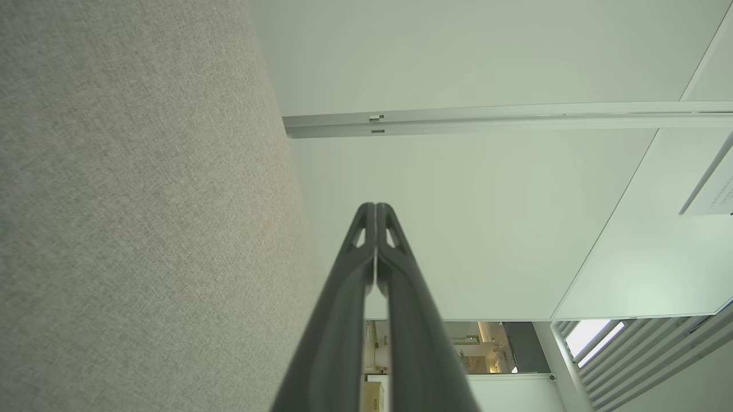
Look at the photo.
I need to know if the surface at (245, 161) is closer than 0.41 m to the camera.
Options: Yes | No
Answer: Yes
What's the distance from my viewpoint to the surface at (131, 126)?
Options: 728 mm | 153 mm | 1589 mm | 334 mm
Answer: 153 mm
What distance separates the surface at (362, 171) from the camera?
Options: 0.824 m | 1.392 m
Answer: 0.824 m
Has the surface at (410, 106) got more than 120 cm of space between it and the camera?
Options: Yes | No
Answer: No
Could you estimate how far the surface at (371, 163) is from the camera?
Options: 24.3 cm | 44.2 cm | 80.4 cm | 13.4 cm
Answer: 80.4 cm
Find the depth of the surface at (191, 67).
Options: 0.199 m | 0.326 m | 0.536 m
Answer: 0.199 m
